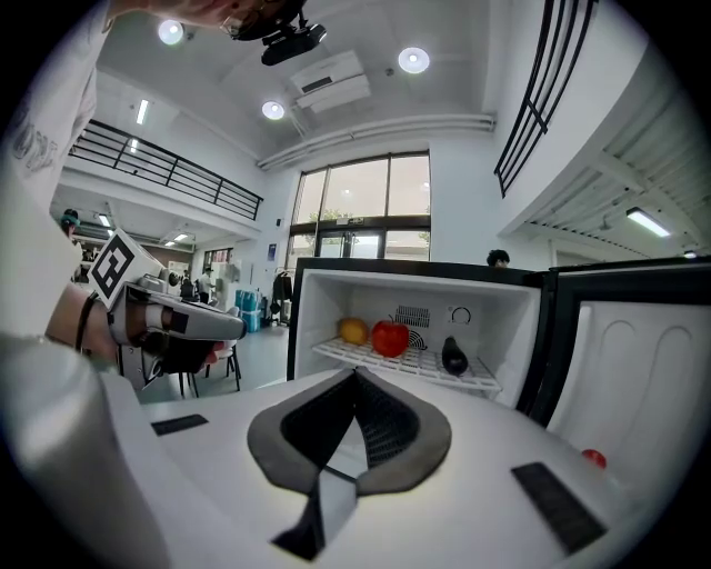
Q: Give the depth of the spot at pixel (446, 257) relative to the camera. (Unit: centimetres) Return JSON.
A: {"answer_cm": 246.7}
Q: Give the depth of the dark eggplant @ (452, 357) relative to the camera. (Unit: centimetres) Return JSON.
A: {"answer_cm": 24.7}
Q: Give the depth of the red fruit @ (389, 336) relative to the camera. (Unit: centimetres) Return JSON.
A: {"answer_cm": 30.8}
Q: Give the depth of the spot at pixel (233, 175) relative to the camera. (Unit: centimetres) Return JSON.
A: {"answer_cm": 318.2}
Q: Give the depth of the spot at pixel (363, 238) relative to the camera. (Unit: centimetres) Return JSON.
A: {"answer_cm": 329.6}
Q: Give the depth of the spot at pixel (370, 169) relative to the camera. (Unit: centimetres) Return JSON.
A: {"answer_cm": 333.3}
